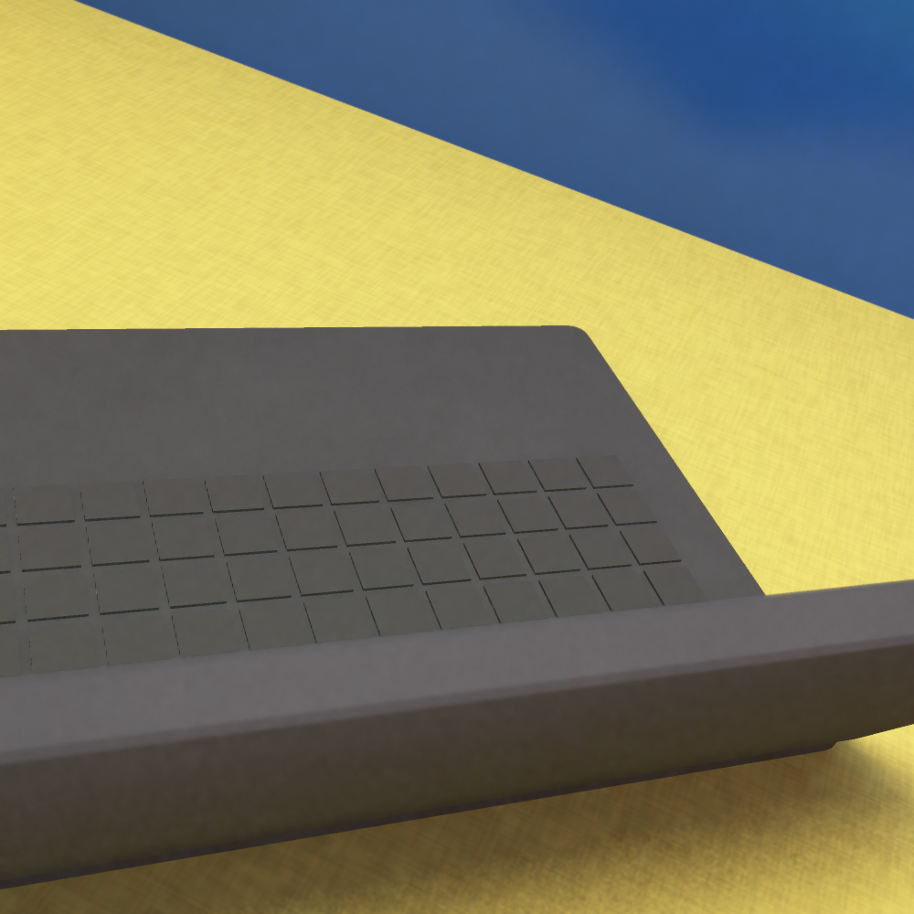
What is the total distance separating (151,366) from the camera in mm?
433

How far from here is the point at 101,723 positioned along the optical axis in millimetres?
117

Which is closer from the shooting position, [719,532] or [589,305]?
[719,532]

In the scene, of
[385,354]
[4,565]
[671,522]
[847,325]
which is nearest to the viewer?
[4,565]

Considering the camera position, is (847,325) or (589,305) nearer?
(589,305)

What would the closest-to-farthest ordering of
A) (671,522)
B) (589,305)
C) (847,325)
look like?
1. (671,522)
2. (589,305)
3. (847,325)

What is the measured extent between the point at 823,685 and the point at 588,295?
39.2 centimetres

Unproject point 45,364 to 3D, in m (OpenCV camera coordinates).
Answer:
(-0.140, -0.032, 0.421)

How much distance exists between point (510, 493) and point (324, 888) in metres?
0.157

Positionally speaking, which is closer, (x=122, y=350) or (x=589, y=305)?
(x=122, y=350)

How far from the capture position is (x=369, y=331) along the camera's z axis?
48.0 cm

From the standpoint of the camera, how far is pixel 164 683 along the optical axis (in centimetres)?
12.0

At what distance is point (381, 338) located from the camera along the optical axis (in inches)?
18.80

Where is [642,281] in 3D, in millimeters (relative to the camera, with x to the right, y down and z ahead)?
(88, -83, 584)

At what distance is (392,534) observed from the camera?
1.283 feet

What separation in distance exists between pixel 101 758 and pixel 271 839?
7.82 inches

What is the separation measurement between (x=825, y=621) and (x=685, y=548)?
27.1 cm

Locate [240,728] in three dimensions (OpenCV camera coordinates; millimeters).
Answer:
(-21, 27, 121)

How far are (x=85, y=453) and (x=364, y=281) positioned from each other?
0.578 feet

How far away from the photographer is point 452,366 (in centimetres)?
47.3

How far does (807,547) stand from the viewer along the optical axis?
1.485 ft

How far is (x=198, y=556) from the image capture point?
0.366 meters

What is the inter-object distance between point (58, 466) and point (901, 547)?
0.303m
